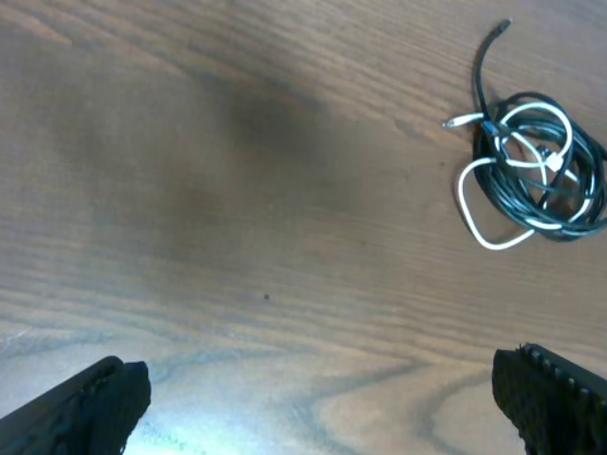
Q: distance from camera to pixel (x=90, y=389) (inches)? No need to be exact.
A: 3 inches.
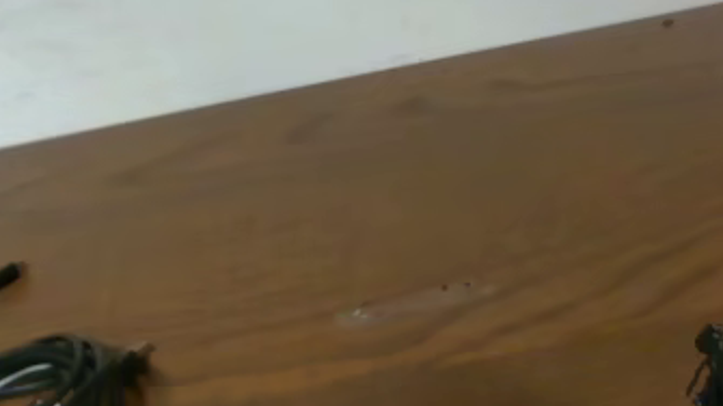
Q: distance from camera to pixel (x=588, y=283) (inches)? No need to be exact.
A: 14 inches.
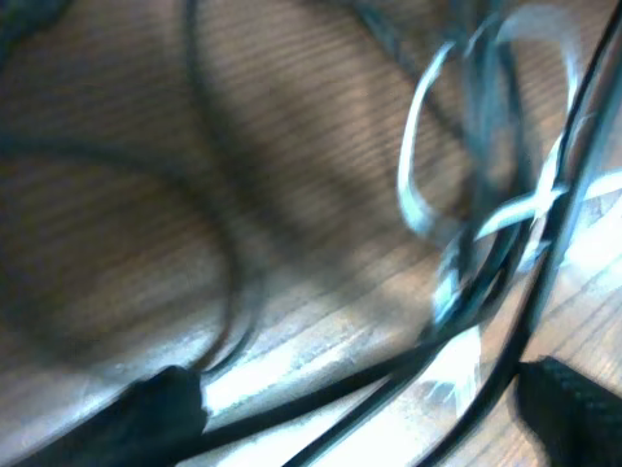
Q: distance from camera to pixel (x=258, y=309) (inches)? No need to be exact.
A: 6 inches.
